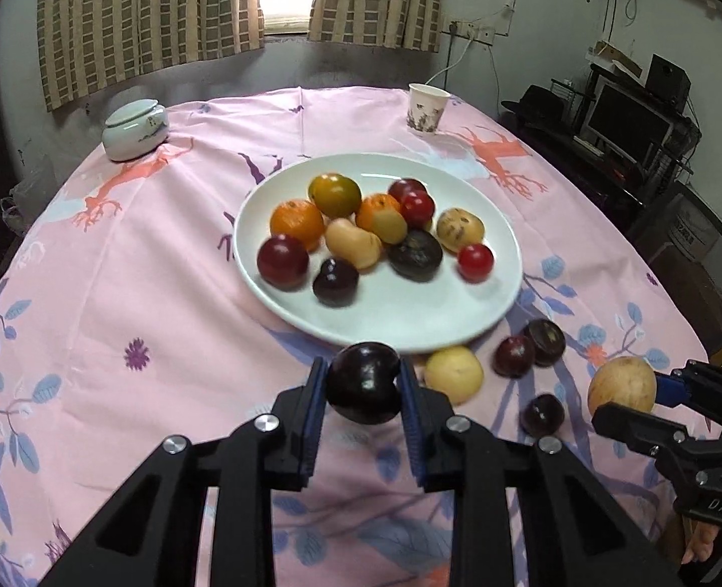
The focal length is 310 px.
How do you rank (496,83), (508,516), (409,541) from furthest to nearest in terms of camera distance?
(496,83)
(409,541)
(508,516)

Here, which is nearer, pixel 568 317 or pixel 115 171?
pixel 568 317

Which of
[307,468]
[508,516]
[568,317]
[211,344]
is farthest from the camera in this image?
[568,317]

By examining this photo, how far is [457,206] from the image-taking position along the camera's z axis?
319mm

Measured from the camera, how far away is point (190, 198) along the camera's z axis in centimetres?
31.0

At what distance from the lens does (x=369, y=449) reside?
17.1 centimetres

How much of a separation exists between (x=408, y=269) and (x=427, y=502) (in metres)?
0.174

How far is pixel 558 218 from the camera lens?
0.347 metres

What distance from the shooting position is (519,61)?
0.973 meters

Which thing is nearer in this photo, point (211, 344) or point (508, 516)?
point (508, 516)

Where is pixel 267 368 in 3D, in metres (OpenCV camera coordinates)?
(-0.064, 0.051, 0.201)

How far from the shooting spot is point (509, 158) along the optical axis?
43.8 cm

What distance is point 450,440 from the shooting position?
2.98 inches

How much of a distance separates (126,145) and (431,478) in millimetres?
596

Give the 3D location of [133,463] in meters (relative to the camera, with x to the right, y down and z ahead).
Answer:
(-0.150, 0.114, 0.140)

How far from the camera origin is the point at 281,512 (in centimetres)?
14.0

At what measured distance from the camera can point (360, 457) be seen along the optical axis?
0.549 ft

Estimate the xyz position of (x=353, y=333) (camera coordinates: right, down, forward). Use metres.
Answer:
(-0.005, 0.028, 0.218)

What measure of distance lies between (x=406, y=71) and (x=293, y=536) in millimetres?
1338

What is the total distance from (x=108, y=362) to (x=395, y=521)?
0.238 metres

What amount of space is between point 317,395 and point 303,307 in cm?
13.2

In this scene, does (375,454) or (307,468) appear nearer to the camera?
(307,468)

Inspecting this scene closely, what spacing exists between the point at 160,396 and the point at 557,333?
12.12 inches
